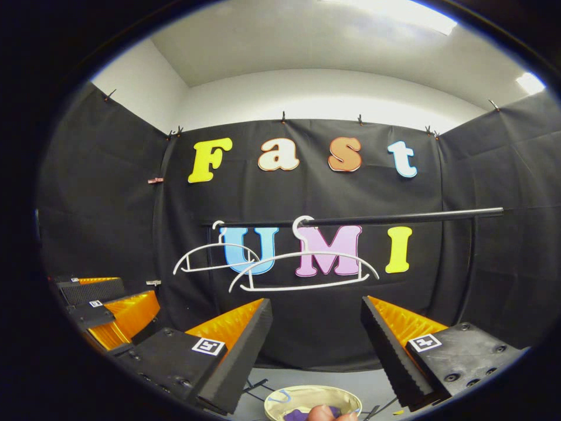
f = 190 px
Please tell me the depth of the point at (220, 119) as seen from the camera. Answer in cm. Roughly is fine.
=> 130 cm
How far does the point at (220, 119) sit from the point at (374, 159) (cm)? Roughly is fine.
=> 121 cm
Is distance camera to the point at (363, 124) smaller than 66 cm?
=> No
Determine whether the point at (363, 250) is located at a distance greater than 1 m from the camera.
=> No
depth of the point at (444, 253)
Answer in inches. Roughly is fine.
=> 30 in
